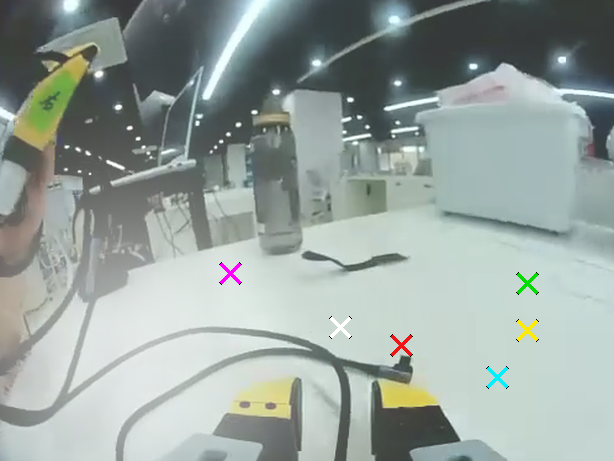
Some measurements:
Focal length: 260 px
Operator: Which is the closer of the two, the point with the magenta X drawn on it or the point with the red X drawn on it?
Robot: the point with the red X drawn on it
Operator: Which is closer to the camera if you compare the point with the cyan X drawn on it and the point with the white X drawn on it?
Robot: the point with the cyan X drawn on it
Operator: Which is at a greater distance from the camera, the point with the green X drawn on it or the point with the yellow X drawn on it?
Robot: the point with the green X drawn on it
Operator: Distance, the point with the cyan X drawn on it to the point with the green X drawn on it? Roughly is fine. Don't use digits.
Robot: seventeen centimetres
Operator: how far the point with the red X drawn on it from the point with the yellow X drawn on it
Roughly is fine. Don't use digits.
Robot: eleven centimetres
